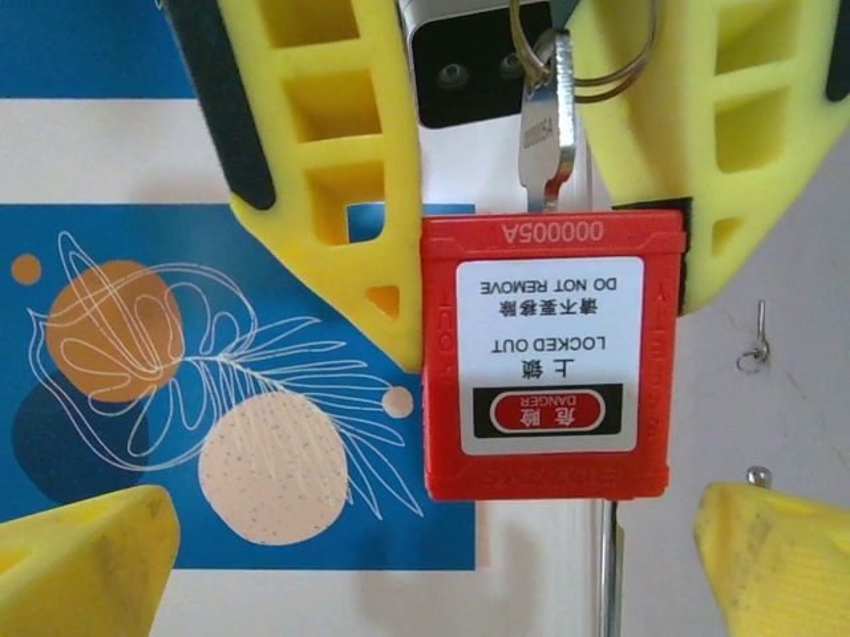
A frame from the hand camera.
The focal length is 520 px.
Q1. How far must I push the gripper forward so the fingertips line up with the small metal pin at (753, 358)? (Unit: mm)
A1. About 185 millimeters along the axis.

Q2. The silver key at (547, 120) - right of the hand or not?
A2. yep

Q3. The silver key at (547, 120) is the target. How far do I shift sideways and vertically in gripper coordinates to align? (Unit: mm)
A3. Aligning the claw with the silver key at (547, 120) in the end effector's frame takes 16 millimeters right and 65 millimeters up.

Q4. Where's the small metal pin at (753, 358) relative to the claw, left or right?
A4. Confirmed: right.

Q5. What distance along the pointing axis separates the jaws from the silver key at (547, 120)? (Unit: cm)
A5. That'd be 1.3 centimeters.

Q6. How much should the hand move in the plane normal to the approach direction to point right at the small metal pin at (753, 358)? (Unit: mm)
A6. Move the gripper 182 millimeters right and 76 millimeters down.

